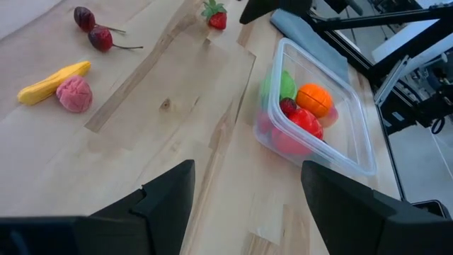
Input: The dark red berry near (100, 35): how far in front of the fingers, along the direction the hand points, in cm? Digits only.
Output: 14.9
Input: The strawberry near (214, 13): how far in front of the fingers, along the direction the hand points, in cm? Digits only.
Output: 29.2
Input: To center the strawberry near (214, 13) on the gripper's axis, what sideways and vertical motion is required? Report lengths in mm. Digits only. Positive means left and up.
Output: [+32, +104]
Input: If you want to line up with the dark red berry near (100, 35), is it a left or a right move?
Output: left
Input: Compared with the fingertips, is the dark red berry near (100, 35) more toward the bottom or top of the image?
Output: top
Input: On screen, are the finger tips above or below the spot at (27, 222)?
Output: above
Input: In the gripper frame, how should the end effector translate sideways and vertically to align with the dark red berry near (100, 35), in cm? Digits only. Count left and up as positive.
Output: [+13.9, +6.6]
